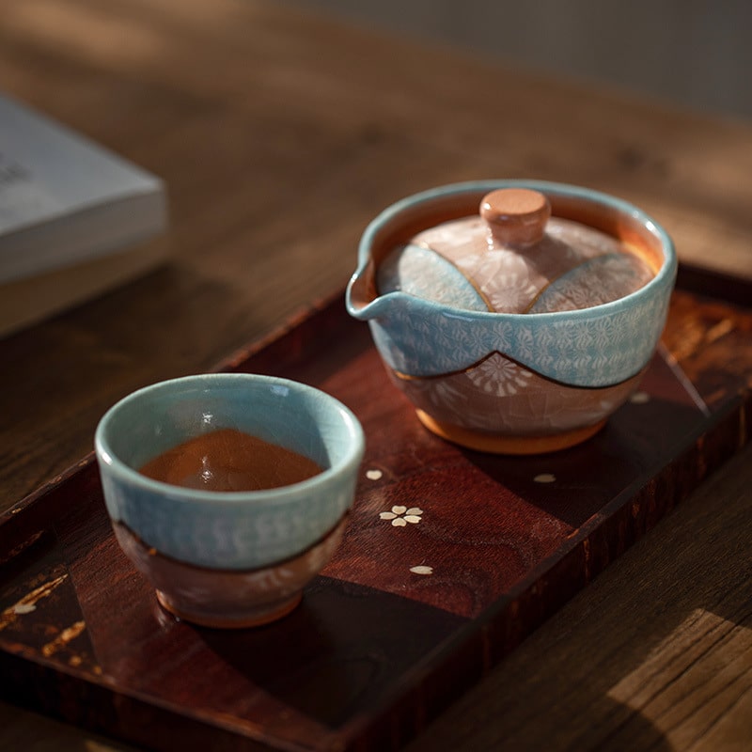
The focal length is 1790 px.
Tell me how far it is between the teapot lid at column 513, row 259 and the spot at column 741, row 581. Answer in a sentence. Taking depth into account, the teapot lid at column 513, row 259 and the spot at column 741, row 581 are 11.8 cm apart.
Tell me how far it is between the spot at column 360, row 543 and the ceramic teacup at column 228, row 514. Answer in a sentence. Taking depth into account, the spot at column 360, row 543 and the ceramic teacup at column 228, row 514 are 8.0 cm apart.
Tell me how far it is between the brown glazed base at column 508, row 442 and the blue glazed cup rim at column 229, row 495. Answer in a sentence. Taking depth into account, the brown glazed base at column 508, row 442 and the blue glazed cup rim at column 229, row 495 are 13.6 cm apart.
Tell me how far it is between the cup foot ring at column 231, row 618 and the spot at column 28, row 646. Answer in a sentence. Taking depth into account, the cup foot ring at column 231, row 618 and the spot at column 28, row 646 are 5.5 cm apart.
Find the depth of the ceramic teacup. Answer in a sentence. Relative to the camera, the ceramic teacup sits at a depth of 45.4 cm.
